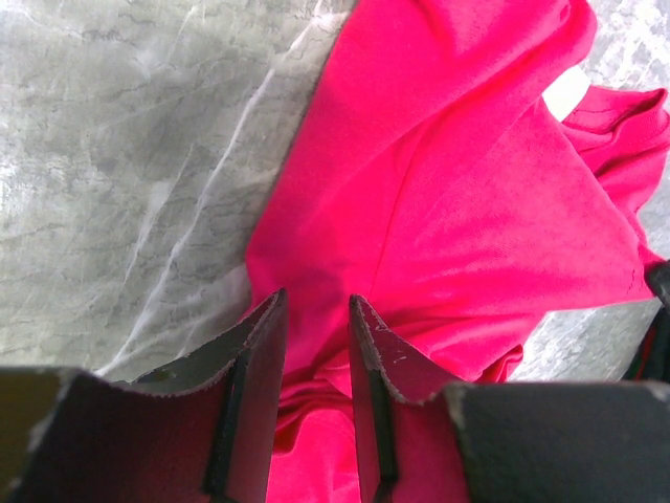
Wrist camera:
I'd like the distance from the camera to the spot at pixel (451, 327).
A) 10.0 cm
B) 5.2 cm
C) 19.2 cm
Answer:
C) 19.2 cm
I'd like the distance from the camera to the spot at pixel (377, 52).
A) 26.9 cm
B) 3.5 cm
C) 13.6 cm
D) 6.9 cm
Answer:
C) 13.6 cm
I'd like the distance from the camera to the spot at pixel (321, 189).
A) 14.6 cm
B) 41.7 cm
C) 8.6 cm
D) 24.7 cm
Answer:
A) 14.6 cm
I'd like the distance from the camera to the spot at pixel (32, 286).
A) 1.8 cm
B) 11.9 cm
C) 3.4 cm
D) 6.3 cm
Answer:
B) 11.9 cm
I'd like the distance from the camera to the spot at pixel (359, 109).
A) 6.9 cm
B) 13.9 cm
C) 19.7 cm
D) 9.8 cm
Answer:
B) 13.9 cm
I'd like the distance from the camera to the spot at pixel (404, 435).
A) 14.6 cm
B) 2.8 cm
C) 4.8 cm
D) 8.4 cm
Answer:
C) 4.8 cm
